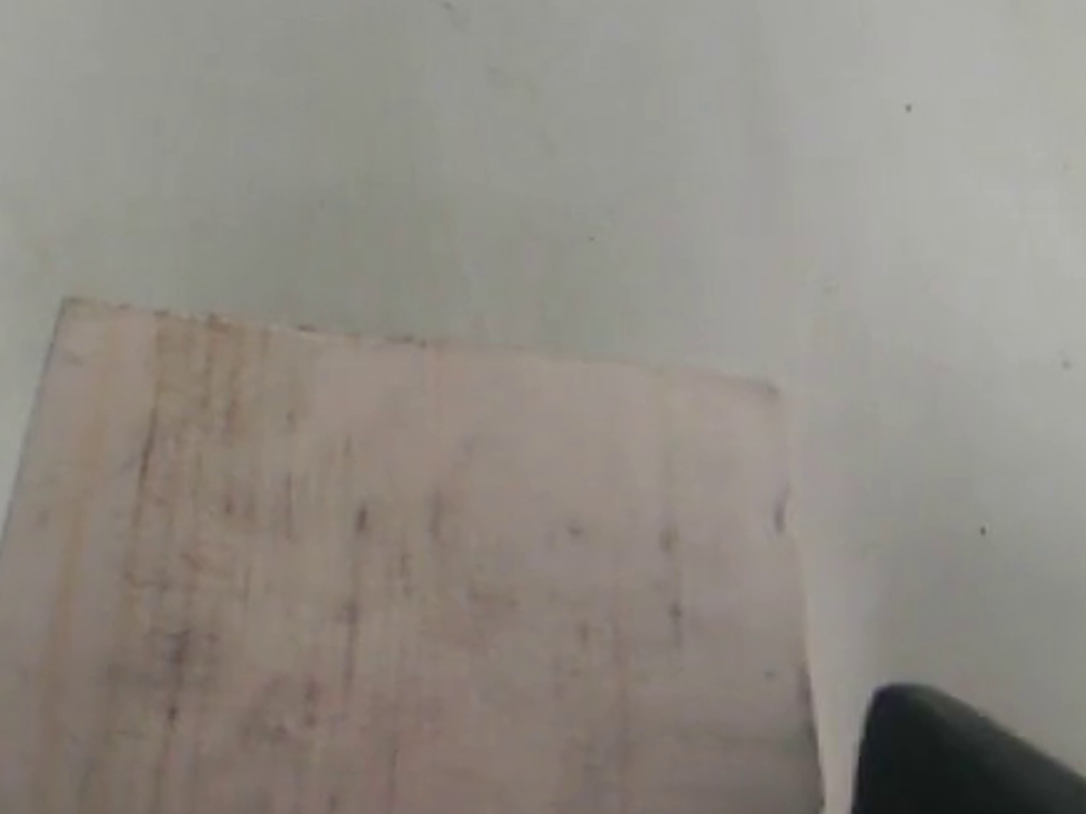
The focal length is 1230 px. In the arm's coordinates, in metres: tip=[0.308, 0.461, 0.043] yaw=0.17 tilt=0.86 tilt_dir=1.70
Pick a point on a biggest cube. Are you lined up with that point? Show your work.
Biggest cube: pixel (408, 555)
Going straight down, the gripper lands at: (391, 769)
Error right in the picture ≈ 0.001 m
Error up in the picture ≈ 0.019 m
Picture right, in the arm's axes = (cos(yaw), sin(yaw)) = (cos(0.17), sin(0.17)) = (0.986, 0.169)
Picture up, in the arm's axes = (-sin(yaw), cos(yaw)) = (-0.169, 0.986)
Move = error right × picture right + error up × picture up = 0.001 × (0.986, 0.169) + 0.019 × (-0.169, 0.986) = (-0.002, 0.019) m
New position = tip + move = (0.308, 0.461) + (-0.002, 0.019) = (0.306, 0.480) m
Length of the move = √((-0.002)² + 0.019²) = 0.019 m
Lined up (within 0.02 m)? 0.019 < 0.02, so yes
